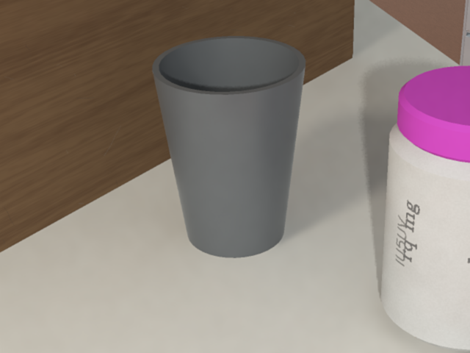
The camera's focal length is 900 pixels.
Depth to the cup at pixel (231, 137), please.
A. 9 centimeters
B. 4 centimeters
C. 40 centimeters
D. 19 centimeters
C
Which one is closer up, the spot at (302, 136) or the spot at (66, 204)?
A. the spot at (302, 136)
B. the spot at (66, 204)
B
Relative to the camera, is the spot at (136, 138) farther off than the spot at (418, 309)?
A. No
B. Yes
B
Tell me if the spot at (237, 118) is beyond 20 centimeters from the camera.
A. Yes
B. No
A
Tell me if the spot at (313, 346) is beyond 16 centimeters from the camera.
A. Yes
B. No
A
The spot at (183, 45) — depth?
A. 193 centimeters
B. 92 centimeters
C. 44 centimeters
C
